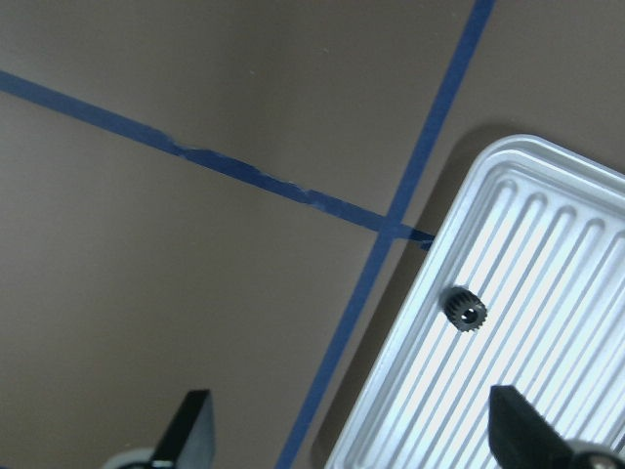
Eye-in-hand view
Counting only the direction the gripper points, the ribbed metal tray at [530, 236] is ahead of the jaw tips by 105 millimetres.
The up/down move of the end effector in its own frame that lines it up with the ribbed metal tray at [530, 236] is 48 millimetres up.
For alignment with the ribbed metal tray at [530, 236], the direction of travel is right.
